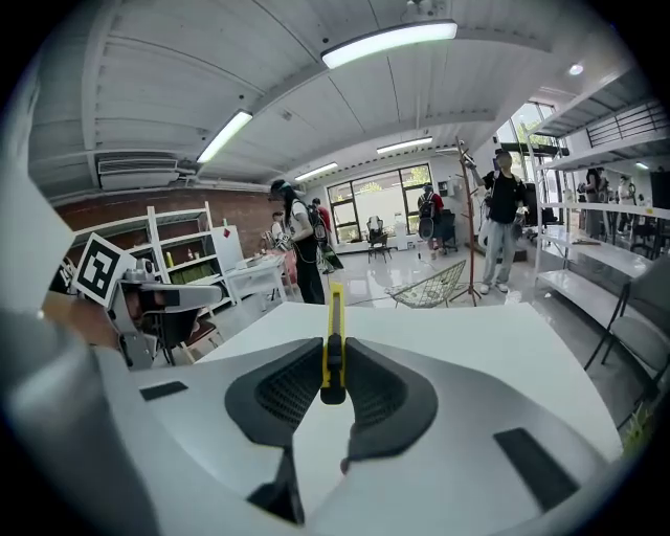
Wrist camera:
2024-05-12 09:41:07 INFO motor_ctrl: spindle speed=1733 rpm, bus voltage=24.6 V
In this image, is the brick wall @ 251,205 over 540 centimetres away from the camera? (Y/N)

N

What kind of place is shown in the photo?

A bright indoor workspace

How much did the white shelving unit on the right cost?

The photo can't show what the shelving unit cost.

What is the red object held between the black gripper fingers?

The object held between the black gripper fingers is yellow and black, not red.

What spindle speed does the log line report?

1733 rpm

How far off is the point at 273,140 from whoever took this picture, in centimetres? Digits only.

240

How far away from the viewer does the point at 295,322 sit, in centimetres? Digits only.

47

